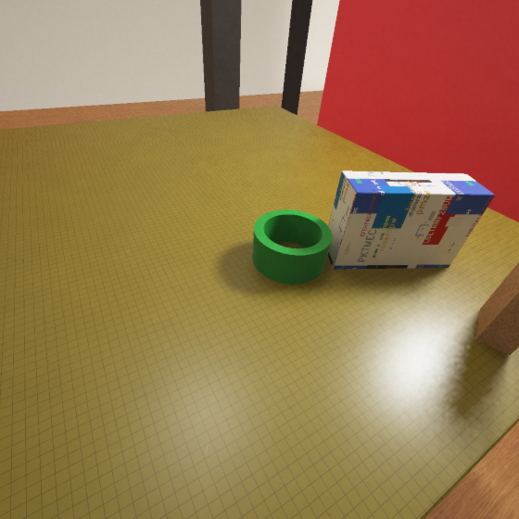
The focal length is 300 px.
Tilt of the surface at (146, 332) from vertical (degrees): 90°
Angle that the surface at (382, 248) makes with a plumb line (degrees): 0°
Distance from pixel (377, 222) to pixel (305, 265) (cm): 10.1 centimeters
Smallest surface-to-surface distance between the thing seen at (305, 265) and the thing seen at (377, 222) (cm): 0.8 centimeters
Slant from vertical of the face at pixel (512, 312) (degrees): 0°
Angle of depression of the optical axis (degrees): 40°
